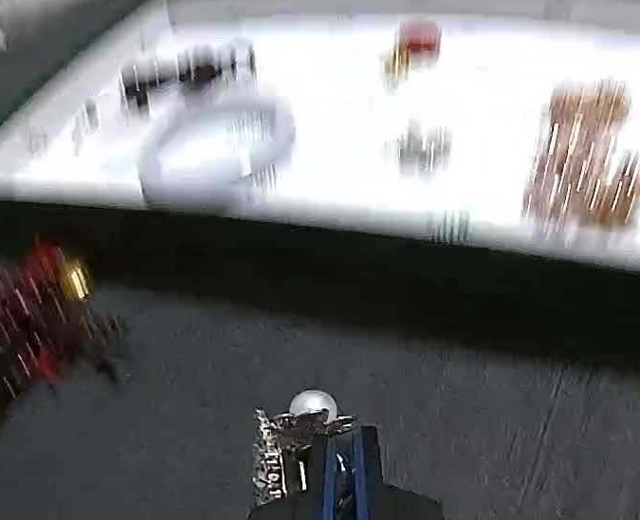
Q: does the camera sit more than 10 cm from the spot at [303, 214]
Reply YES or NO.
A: YES.
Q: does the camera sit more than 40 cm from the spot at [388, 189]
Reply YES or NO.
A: NO.
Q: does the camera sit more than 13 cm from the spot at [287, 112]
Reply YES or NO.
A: YES.
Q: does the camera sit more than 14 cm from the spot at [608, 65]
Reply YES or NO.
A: YES.
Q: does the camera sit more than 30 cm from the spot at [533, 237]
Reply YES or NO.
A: NO.
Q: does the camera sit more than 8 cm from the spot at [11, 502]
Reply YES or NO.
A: YES.
